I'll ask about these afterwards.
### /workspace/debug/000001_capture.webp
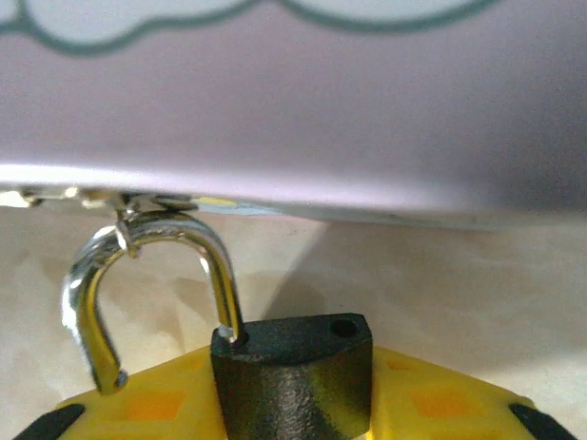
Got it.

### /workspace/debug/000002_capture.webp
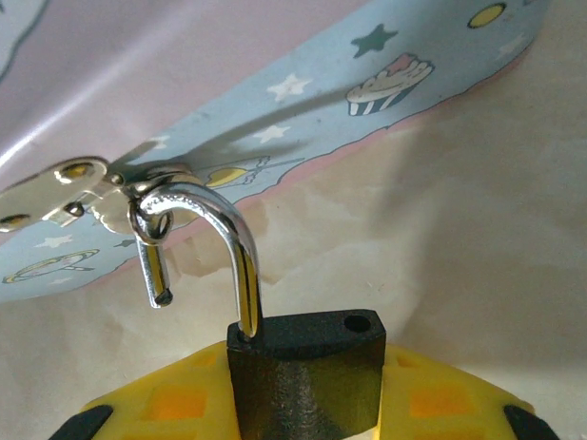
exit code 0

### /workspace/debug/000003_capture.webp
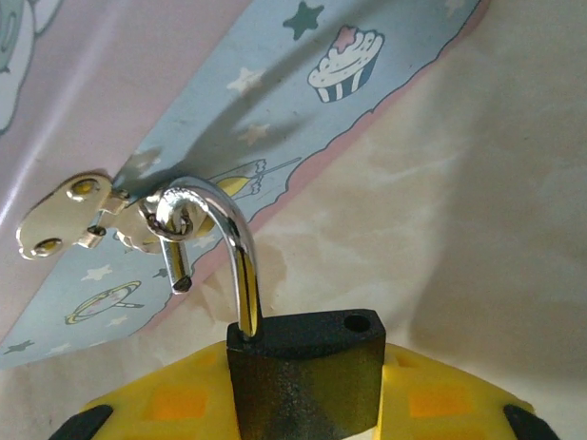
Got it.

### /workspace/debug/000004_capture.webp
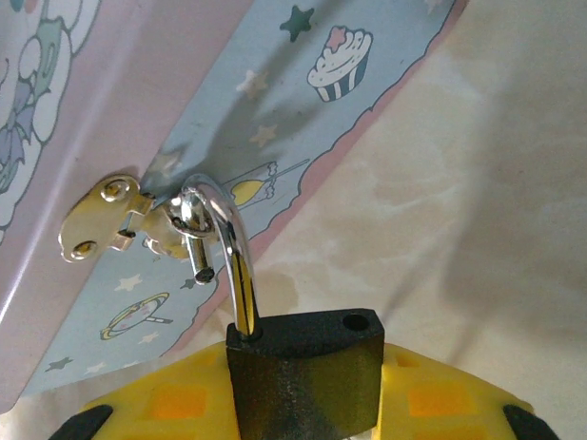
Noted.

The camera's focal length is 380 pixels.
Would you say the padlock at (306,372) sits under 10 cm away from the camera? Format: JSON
{"value": true}

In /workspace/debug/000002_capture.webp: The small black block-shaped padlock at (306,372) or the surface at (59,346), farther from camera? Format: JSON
{"value": "surface at (59,346)"}

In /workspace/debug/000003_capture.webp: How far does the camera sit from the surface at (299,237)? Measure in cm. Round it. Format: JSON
{"value_cm": 12}

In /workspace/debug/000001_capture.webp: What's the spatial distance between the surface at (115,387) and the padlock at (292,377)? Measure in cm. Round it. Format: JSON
{"value_cm": 3}

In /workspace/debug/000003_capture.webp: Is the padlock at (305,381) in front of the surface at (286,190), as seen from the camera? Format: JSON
{"value": true}

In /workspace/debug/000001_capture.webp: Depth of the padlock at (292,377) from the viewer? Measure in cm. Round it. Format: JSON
{"value_cm": 7}

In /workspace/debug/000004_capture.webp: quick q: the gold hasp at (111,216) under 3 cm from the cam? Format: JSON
{"value": false}

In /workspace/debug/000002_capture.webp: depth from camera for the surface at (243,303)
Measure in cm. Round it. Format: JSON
{"value_cm": 7}

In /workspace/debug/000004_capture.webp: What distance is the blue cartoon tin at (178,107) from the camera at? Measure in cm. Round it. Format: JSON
{"value_cm": 7}

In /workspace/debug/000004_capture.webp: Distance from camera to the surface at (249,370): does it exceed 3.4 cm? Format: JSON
{"value": true}

